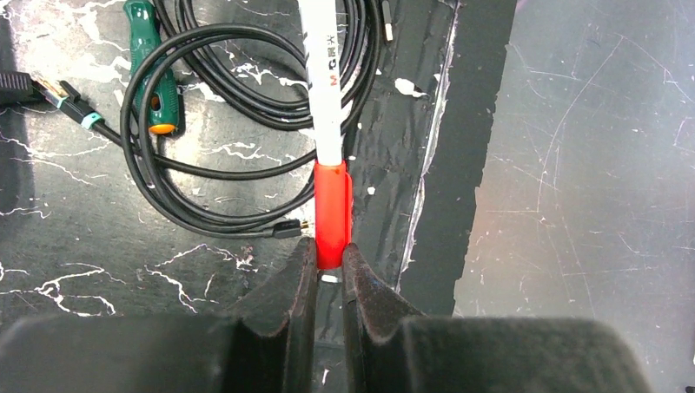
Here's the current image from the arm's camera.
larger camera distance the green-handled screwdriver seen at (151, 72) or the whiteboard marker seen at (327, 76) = green-handled screwdriver
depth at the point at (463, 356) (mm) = 32
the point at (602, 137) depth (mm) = 368
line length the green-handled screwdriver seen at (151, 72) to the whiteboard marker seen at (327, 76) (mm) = 172
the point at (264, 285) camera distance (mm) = 95
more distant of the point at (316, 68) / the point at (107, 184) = point at (107, 184)
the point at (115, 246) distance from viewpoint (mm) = 249
